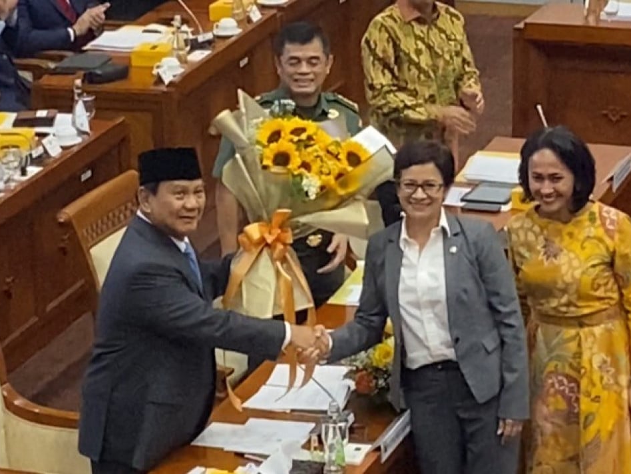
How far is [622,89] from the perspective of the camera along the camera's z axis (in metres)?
16.9

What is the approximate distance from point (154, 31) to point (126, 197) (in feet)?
17.2

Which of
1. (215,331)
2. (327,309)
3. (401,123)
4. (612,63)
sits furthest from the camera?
(612,63)

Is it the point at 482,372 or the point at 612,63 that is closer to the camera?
the point at 482,372

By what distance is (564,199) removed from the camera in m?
10.0

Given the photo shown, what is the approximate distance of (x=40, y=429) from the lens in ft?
33.6

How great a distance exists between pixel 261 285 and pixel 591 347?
0.96 meters

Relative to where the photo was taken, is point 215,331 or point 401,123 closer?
point 215,331

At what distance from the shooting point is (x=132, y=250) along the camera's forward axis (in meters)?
9.02

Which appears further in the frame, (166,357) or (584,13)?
(584,13)

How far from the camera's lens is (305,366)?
32.0ft

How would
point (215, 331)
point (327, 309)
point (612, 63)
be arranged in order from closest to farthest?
point (215, 331)
point (327, 309)
point (612, 63)

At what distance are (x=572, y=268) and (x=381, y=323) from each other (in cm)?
58

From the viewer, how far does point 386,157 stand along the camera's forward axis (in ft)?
35.3

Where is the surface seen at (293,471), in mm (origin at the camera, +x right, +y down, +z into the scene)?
(-56, 587, 9032)

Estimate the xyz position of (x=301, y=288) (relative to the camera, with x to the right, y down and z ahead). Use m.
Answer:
(-0.04, 0.15, 10.56)

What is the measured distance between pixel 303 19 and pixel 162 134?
3.05 metres

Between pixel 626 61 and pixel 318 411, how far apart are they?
7201mm

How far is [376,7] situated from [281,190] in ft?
31.0

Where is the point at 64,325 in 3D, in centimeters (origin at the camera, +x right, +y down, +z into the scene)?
(-97, 34, 1395)

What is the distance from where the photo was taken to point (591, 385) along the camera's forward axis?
1031cm

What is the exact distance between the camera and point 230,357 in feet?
36.7

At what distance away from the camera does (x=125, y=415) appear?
9.16 metres
